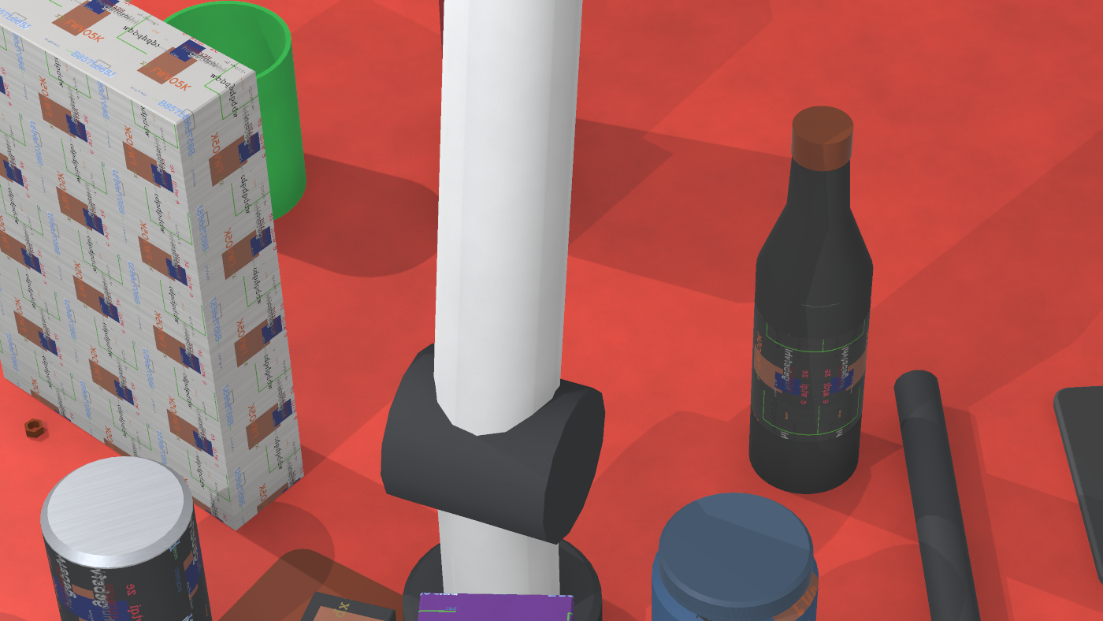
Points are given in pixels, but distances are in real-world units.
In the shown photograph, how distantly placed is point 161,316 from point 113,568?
146mm

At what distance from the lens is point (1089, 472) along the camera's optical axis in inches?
57.93

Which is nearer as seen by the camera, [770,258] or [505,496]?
[505,496]

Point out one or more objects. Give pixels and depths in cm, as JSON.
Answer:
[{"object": "bottle", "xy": [811, 318], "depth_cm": 138.8}]

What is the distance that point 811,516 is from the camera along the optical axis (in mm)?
1463

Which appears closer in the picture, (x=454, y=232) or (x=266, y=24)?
(x=454, y=232)

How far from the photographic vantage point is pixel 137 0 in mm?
1818

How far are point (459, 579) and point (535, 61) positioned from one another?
0.983 ft

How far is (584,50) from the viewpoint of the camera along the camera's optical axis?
1.767 meters

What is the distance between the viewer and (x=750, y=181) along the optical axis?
1.668 meters

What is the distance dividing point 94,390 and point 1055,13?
692 millimetres

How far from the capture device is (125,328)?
142.1cm

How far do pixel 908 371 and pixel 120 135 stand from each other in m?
0.483

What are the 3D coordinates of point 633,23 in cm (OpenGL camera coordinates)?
(5.4, 18.8, -178.8)

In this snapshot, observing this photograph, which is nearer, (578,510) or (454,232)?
(454,232)

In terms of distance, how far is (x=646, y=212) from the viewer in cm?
164.9

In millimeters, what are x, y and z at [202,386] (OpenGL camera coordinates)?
(-178, -39, -1399)

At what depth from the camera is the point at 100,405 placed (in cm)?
149.1
